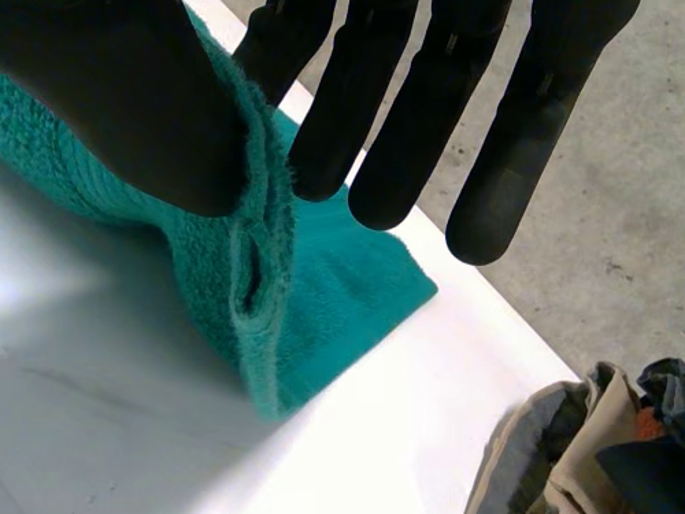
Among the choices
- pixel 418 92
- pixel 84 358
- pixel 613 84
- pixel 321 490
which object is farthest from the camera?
pixel 613 84

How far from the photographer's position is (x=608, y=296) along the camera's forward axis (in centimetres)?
58.4

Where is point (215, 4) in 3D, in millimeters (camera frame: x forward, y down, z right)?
(649, -311, -156)

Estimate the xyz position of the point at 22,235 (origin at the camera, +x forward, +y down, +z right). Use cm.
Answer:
(18.6, -0.8, -11.5)

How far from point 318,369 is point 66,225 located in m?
0.128

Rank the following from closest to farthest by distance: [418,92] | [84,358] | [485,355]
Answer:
[418,92], [84,358], [485,355]

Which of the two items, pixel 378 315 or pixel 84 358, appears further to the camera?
pixel 378 315

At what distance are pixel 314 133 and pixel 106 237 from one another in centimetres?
12.1

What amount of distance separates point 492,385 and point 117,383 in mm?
283

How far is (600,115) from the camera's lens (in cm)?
55.4

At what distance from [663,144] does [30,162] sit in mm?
556

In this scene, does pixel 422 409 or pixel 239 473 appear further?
pixel 422 409

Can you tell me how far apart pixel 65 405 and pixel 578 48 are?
0.536 ft

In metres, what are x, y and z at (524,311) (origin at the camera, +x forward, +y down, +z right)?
(0.618, 0.061, 0.203)

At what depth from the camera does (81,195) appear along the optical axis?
0.198 metres

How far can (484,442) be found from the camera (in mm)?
323

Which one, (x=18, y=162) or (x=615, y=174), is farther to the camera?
(x=615, y=174)

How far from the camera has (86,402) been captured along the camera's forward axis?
0.529ft

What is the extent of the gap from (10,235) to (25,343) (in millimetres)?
46

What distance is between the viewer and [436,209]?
0.631 metres

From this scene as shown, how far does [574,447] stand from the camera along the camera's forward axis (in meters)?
0.281

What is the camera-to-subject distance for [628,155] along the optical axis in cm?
55.2

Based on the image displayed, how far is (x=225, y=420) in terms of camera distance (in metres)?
0.195
